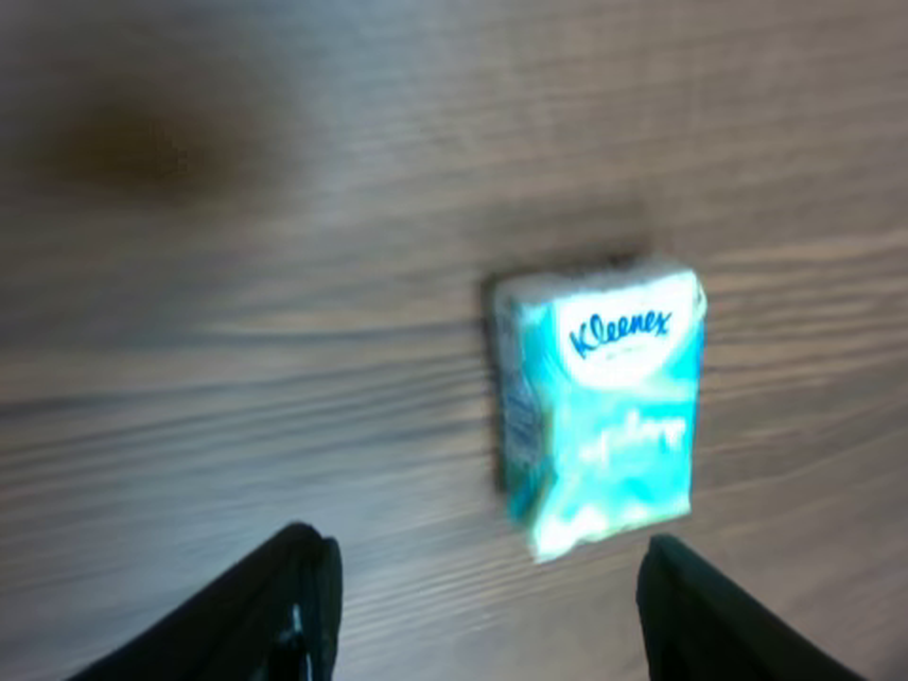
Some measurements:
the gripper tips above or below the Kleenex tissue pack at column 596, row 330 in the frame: Below
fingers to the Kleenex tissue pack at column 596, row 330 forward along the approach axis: 2.6 in
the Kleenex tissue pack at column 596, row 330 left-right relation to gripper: Right
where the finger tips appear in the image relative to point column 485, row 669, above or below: Above
